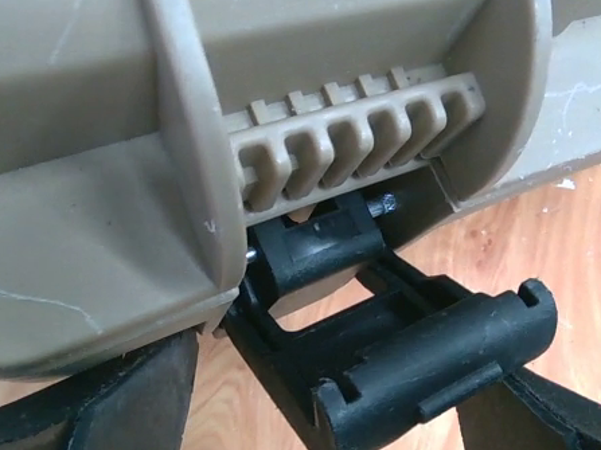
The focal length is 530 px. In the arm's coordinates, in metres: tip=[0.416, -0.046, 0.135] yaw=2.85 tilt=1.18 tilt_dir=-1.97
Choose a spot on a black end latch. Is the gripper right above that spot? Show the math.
Black end latch: pixel (377, 368)
Going straight down, the gripper lands at: (324, 337)
Offset right in the image ≈ -0.004 m
Offset up in the image ≈ -0.015 m
Image right, in the arm's axes = (cos(yaw), sin(yaw)) = (cos(2.85), sin(2.85)) = (-0.958, 0.287)
Image up, in the arm's axes = (-sin(yaw), cos(yaw)) = (-0.287, -0.958)
Move = offset right × image right + offset up × image up = -0.004 × (-0.958, 0.287) + (-0.015) × (-0.287, -0.958) = (0.008, 0.013) m
New position = tip + move = (0.416, -0.046) + (0.008, 0.013) = (0.424, -0.033) m
Length of the move = √(0.008² + 0.013²) = 0.015 m
Lined up (within 0.02 m)? 0.015 < 0.02, so yes
